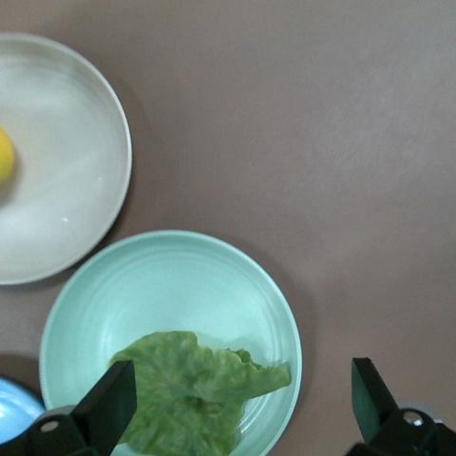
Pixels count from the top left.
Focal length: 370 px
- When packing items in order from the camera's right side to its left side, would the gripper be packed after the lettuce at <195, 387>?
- no
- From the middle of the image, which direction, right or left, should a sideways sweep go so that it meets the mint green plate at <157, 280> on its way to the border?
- left
